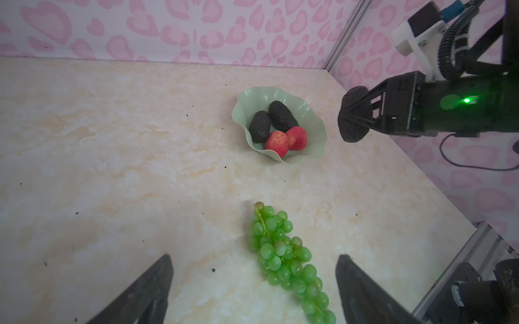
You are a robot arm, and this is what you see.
- Lateral offset direction of the avocado located at (x=260, y=124) relative to the TCP: left or right?
- right
- Can you tell me the distance from the gripper's fingers to the green bowl located at (x=255, y=99)?
- 40.4 cm
- how much further forward from the fingertips to the avocado located at (x=260, y=124)
- 33.3 cm
